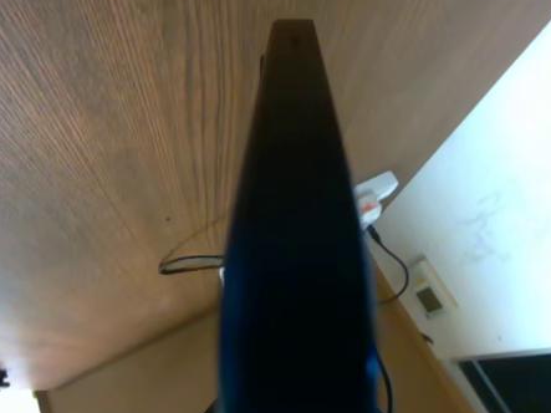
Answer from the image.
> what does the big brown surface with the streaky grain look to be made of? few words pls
wood or wood veneer
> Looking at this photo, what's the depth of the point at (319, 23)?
Approximately 257mm.
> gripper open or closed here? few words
can't tell from this view
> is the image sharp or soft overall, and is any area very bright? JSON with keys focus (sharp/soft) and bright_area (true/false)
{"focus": "soft", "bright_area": true}
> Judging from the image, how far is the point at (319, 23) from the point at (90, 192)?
Approximately 199mm.
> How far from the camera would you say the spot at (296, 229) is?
Approximately 49mm.
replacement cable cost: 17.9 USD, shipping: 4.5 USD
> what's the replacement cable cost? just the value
17.9 USD
